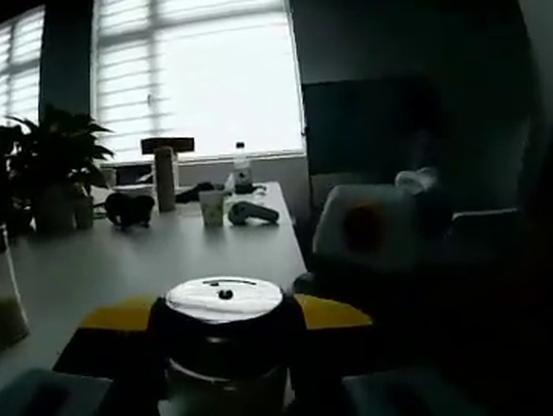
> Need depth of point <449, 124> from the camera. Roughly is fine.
About 82 inches.
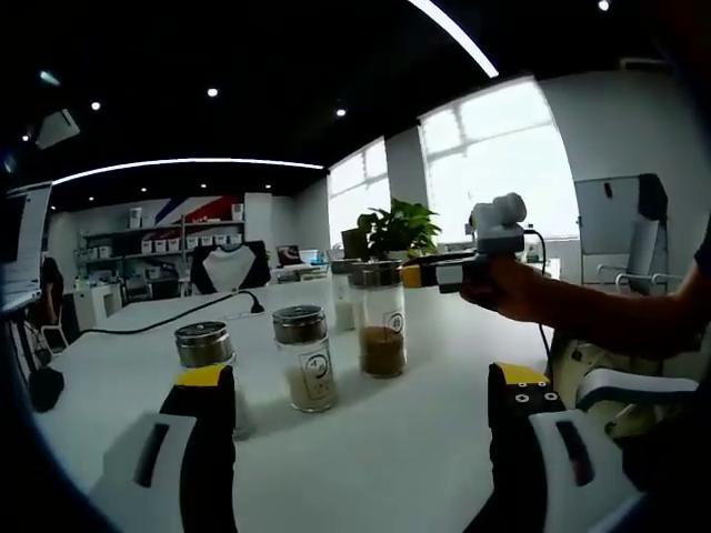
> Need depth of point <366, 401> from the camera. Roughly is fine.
About 7 inches.
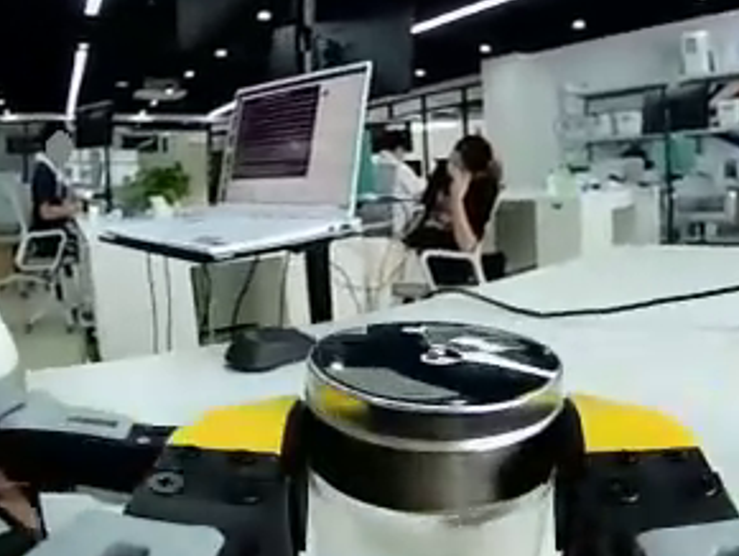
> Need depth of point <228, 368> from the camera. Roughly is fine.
About 21 inches.
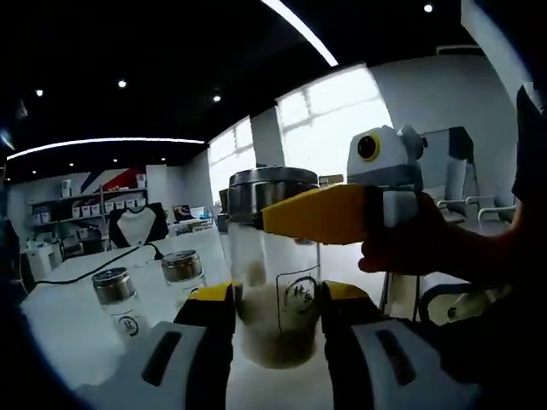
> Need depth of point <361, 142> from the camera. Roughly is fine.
About 6 inches.
